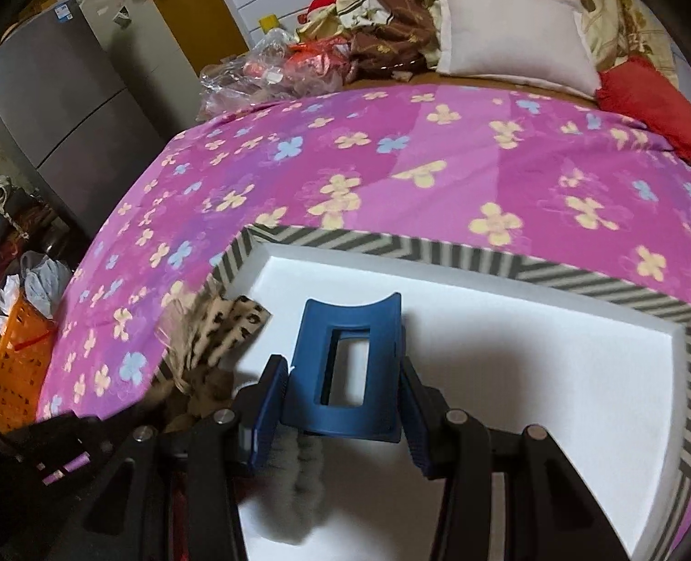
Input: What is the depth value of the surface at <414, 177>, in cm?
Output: 20.9
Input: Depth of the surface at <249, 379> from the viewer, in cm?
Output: 16.1
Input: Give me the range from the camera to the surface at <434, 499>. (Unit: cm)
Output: 9.7
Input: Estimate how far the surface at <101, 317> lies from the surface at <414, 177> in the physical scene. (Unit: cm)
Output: 40.9
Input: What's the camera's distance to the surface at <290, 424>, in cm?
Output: 10.3
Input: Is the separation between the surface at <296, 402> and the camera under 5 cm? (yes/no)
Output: no
